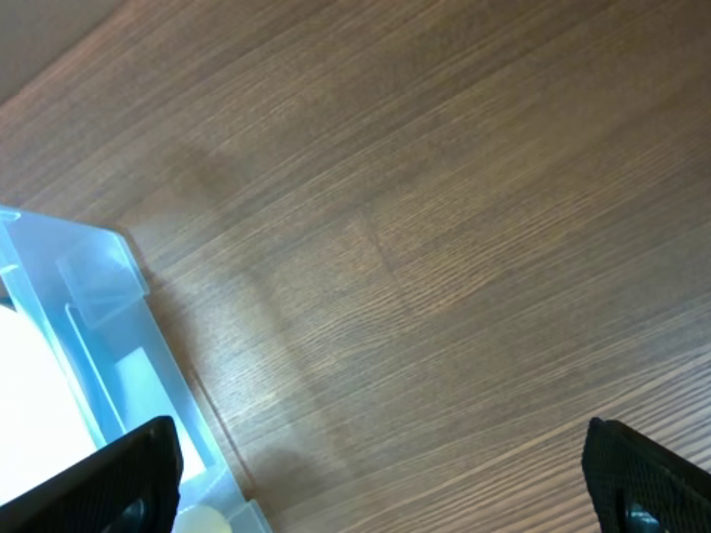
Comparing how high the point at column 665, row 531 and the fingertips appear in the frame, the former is lower.
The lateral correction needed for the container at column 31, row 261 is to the left.
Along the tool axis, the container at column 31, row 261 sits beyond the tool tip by 22 centimetres.
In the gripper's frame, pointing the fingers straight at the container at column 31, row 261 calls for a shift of 24 centimetres to the left and 6 centimetres down.
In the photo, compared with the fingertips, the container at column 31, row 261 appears higher.
